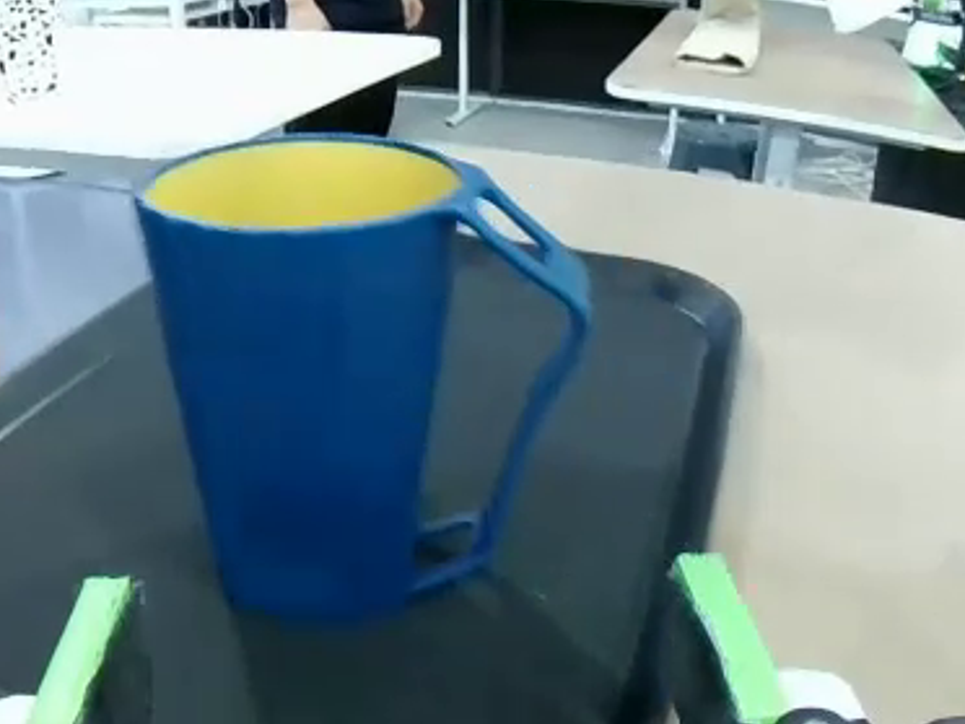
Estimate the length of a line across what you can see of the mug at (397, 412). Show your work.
Physical size ≈ 12.8 cm
Endpoints: (340, 136), (435, 591)
Size in the image = √((435 − 340)² + (591 − 136)²) = 465 px
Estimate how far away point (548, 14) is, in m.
4.197
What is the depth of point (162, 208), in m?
0.225
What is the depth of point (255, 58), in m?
1.084
